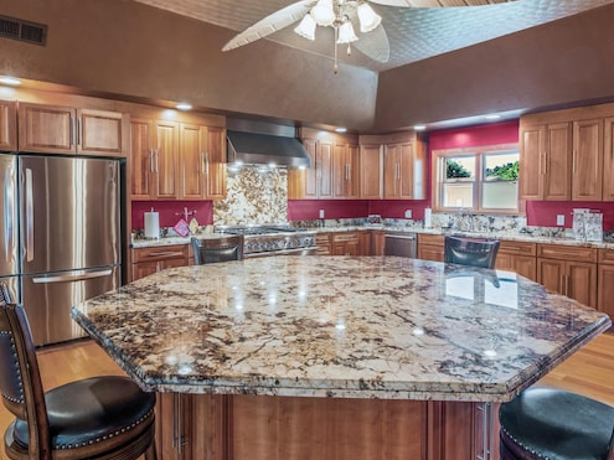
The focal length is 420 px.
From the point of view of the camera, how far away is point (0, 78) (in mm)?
3533

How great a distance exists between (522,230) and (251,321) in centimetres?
504

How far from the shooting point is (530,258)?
16.2 ft

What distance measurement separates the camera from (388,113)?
6.14 metres

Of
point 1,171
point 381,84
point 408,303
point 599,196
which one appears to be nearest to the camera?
point 408,303

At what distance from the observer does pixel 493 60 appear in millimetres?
4641

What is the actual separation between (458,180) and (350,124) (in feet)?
6.12

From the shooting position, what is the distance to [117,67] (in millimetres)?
3952

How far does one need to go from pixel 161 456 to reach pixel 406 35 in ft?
14.0

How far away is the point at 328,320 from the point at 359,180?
543cm

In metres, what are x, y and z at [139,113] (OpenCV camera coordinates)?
(-1.85, -1.30, 4.62)

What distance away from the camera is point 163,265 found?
4.70 metres

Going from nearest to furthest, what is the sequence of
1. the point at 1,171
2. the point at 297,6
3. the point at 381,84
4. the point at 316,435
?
the point at 316,435 → the point at 297,6 → the point at 1,171 → the point at 381,84

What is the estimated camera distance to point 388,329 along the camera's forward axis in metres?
1.51

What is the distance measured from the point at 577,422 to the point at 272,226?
511 centimetres

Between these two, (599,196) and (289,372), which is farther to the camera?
(599,196)

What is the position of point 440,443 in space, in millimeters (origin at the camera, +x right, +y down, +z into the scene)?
(442, 698, 1407)

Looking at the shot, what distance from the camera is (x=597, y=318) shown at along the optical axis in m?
1.66

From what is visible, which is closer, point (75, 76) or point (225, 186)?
point (75, 76)

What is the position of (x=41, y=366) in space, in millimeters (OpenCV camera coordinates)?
(-2191, 1121, 3593)

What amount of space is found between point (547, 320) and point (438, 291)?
54 centimetres

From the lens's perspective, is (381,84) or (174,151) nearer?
(174,151)

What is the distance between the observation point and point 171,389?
115 cm
